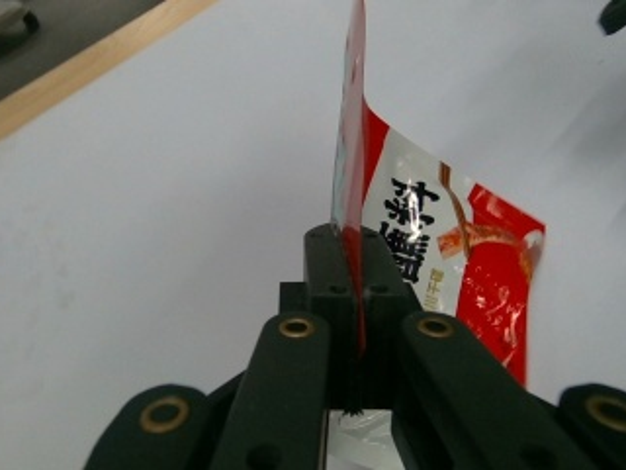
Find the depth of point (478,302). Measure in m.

0.224

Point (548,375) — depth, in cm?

21.9

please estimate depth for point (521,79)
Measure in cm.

33.3

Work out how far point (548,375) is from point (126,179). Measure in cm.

29.9

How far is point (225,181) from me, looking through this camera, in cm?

30.4

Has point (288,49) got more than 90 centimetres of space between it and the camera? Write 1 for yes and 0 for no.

0

